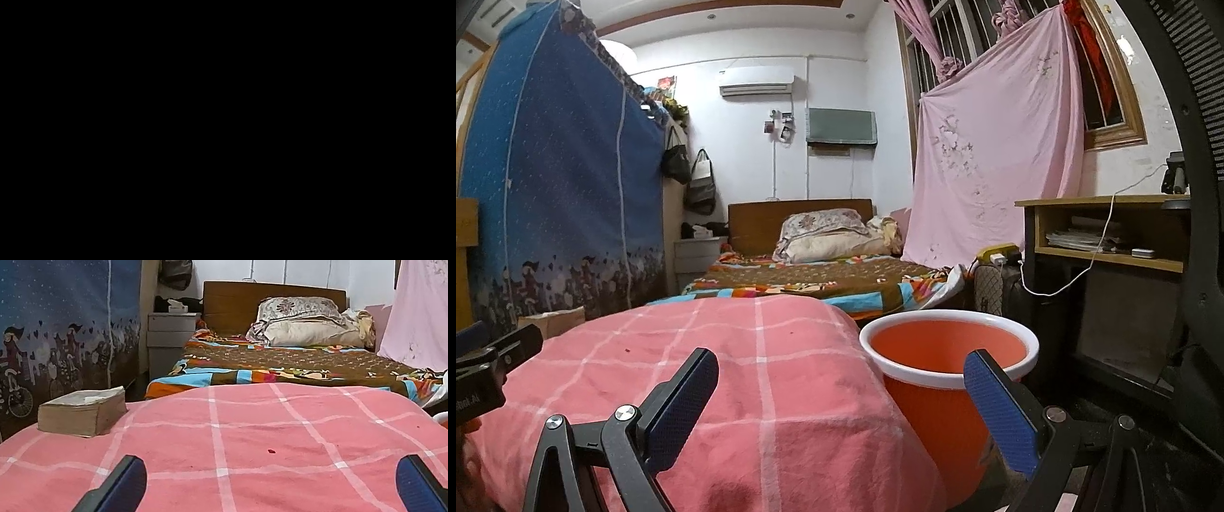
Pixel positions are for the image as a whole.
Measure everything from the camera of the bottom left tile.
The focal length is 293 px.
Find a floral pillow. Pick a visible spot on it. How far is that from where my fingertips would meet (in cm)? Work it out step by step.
Where the fingertips would meet: at (267, 453), depth ~ 13.1 cm
Floral pillow: at (299, 311), depth ~ 239.6 cm
Forward = object depth - fingertip depth = 239.6 - 13.1 = 226.5 cm
Right of the fingertips ~ 26.6 cm
Down from the fingertips ~ -59.0 cm
Total distance = sqrt(forward**2 + right**2 + down**2) = sqrt(226.5**2 + 26.6**2 + (-59.0)**2) = 235.6 cm
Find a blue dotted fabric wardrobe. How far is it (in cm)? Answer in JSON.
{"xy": [36, 265], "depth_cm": 64.3}
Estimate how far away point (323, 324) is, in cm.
233.3
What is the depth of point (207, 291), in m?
2.660
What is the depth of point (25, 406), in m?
0.642
